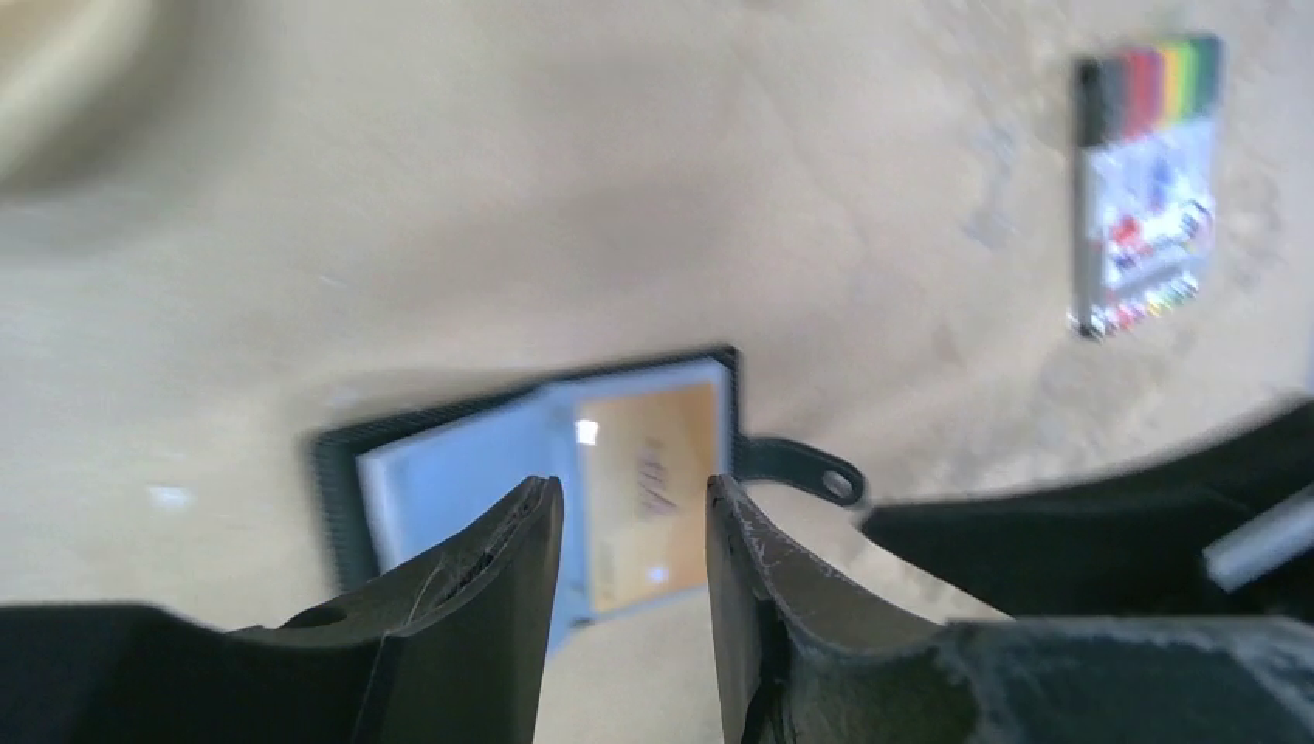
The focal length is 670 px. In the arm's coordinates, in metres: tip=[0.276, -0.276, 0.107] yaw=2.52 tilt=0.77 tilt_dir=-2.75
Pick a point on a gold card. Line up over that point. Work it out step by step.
Gold card: at (650, 440)
Going straight down, the gripper lands at: (530, 411)
Offset right in the image ≈ 0.045 m
Offset up in the image ≈ -0.017 m
Image right, in the arm's axes = (cos(yaw), sin(yaw)) = (cos(2.52), sin(2.52)) = (-0.813, 0.582)
Image up, in the arm's axes = (-sin(yaw), cos(yaw)) = (-0.582, -0.813)
Move = offset right * image right + offset up * image up = 0.045 * (-0.813, 0.582) + (-0.017) * (-0.582, -0.813) = (-0.027, 0.040) m
Target = tip + move = (0.276, -0.276) + (-0.027, 0.040) = (0.249, -0.236) m
Length of the move = sqrt((-0.027)^2 + 0.040^2) = 0.048 m
Lined up already (within 0.02 m)? 0.048 >= 0.02, so no
